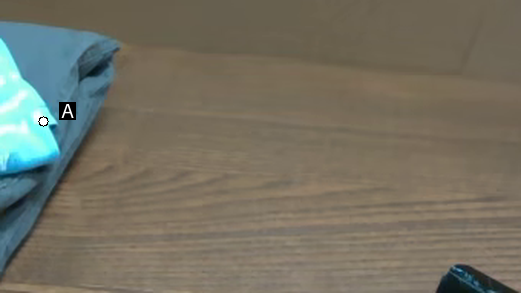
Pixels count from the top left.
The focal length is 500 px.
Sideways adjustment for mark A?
99 millimeters left
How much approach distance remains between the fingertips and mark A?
202 millimeters
